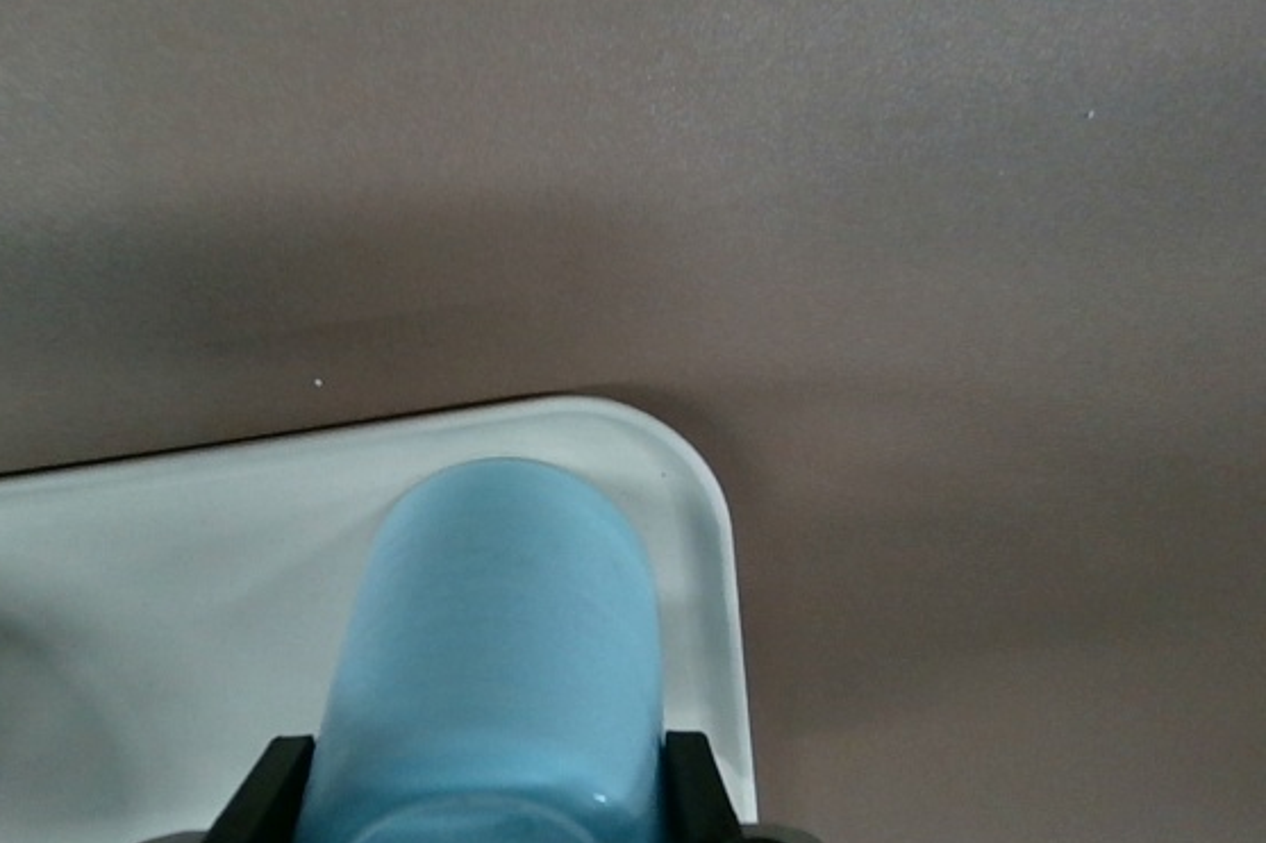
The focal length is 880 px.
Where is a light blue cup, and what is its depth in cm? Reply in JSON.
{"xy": [480, 832], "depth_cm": 11.9}
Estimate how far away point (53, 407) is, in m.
0.19
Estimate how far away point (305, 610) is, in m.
0.20
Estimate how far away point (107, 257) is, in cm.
18.0
